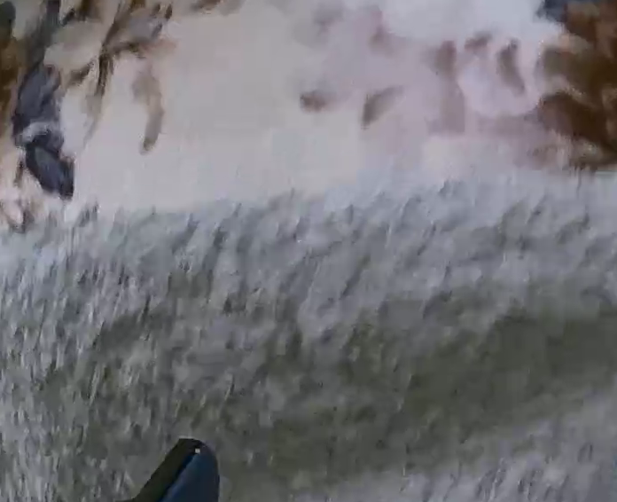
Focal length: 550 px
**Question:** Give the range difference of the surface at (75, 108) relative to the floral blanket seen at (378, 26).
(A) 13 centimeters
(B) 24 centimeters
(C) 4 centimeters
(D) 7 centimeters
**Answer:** (C)

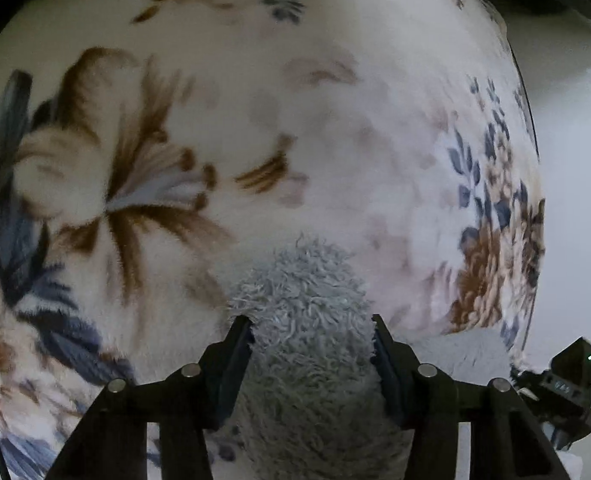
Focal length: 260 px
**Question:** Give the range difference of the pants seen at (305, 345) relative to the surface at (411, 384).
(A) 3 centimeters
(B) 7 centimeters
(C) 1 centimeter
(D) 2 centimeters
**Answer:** (A)

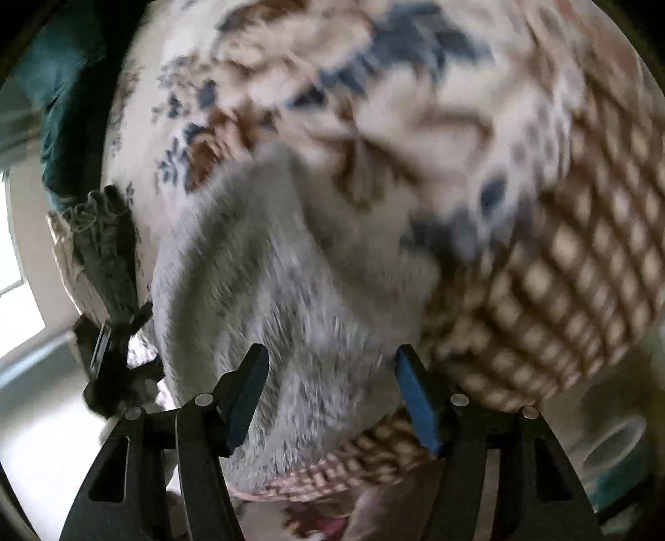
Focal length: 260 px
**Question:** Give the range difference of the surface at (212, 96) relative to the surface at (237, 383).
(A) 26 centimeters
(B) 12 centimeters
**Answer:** (B)

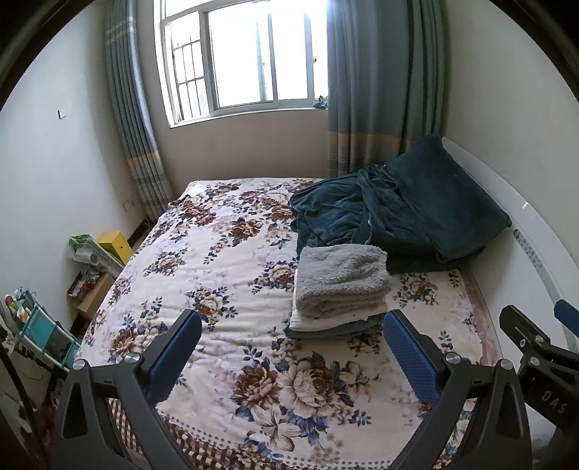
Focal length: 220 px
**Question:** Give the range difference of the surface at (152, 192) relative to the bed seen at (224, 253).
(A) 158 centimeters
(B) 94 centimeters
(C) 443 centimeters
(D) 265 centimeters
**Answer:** (B)

